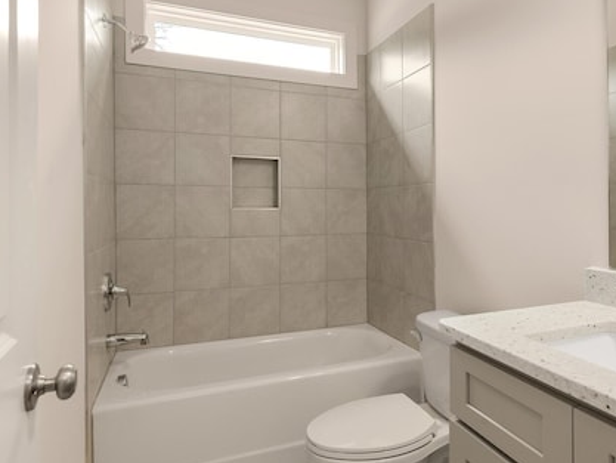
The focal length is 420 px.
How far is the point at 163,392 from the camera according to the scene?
201 cm

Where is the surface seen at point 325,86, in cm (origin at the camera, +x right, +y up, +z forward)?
(13, 97, 277)

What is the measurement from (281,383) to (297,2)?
2290 millimetres

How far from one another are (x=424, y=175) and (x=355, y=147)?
776 millimetres

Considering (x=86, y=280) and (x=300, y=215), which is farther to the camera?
(x=300, y=215)

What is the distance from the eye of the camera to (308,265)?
9.24 ft

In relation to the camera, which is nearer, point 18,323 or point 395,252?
point 18,323

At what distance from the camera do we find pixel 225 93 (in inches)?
103

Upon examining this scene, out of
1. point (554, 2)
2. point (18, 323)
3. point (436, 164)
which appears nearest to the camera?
point (18, 323)

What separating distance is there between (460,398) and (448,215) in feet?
3.81

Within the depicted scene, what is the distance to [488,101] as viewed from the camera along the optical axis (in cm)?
170

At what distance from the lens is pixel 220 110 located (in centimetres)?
260

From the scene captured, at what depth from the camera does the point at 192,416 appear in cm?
197

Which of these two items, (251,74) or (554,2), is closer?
(554,2)

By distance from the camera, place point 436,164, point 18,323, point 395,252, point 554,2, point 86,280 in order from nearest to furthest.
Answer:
point 18,323 < point 554,2 < point 86,280 < point 436,164 < point 395,252

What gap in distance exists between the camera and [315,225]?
281 cm

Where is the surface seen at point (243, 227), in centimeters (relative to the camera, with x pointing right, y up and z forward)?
(-39, 3, 270)

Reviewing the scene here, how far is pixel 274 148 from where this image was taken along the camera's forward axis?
2.71 metres

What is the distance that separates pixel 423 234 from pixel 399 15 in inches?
52.4

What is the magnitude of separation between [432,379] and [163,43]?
7.72 feet

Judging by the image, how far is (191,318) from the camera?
104 inches

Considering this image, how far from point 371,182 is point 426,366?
1337 millimetres

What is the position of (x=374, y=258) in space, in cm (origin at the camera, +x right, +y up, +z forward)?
(46, -17, 282)
